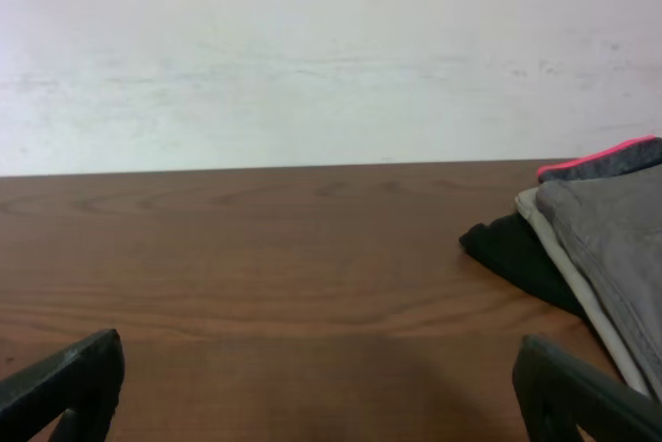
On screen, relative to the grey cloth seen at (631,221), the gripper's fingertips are lower.
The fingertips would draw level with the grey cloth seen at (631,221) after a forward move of 29cm.
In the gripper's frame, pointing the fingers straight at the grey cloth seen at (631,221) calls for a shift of 31cm right and 9cm down.
